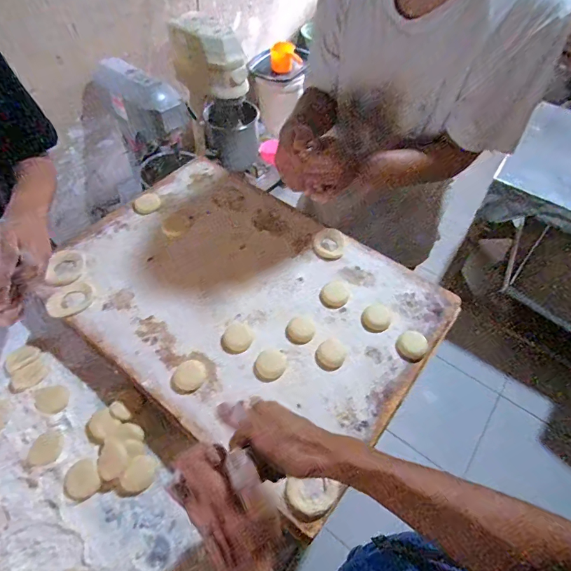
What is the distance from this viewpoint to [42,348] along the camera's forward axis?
0.619m

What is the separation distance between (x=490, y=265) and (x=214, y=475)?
4.706 ft

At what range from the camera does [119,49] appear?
1882mm

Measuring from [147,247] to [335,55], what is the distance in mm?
537

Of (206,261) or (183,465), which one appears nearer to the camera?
(183,465)

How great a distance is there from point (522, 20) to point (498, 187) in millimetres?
625

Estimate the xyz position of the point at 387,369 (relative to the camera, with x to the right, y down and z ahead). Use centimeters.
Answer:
(14.5, 12.0, 55.6)

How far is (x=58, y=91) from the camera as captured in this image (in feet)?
5.970

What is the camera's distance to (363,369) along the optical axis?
55.6 centimetres

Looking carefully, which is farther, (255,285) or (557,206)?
(557,206)

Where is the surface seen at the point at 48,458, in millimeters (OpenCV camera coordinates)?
(-314, 228, 518)

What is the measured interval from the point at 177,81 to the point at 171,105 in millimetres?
381

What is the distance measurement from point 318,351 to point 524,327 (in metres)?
1.313

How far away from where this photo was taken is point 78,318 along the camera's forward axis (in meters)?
0.592

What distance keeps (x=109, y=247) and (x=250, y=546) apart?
20.90 inches

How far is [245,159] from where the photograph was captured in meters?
1.984

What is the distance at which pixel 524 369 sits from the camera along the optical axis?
5.300 ft

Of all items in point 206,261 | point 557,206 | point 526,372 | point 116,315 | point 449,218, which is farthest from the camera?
point 526,372

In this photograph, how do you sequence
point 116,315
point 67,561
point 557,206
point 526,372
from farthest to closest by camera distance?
point 526,372 > point 557,206 > point 116,315 > point 67,561

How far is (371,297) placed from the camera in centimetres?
62.4

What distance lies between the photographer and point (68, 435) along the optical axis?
53.6 centimetres

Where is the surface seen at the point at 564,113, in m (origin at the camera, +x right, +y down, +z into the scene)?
(1.018, -0.627, 1.428)

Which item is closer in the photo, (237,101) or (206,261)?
(206,261)
